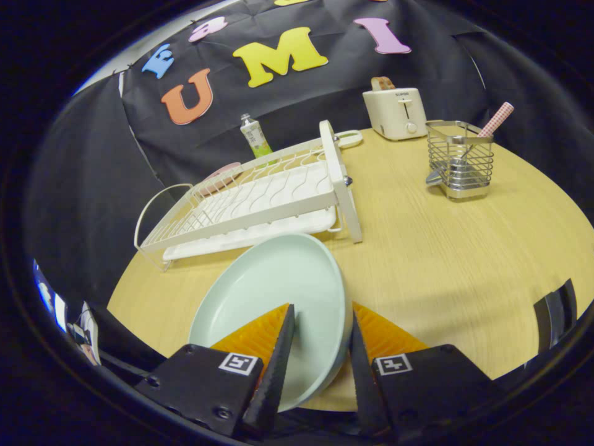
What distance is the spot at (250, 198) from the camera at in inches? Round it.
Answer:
around 16 inches
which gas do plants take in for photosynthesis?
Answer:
Plants take in carbon dioxide.
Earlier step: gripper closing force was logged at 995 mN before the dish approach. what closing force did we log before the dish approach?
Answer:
The logged closing force was 995 mN.
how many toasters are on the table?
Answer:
Just one
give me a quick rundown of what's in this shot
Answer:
A gripper with orange-yellow fingers is at a pale green dish on a light wood table, with a white dish rack, a toaster, a wire basket and a bottle behind it, and colorful letters on a black backdrop.
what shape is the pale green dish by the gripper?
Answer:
It's round, though it looks oval from this angle.
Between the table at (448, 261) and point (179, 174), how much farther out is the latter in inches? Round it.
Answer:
around 29 inches
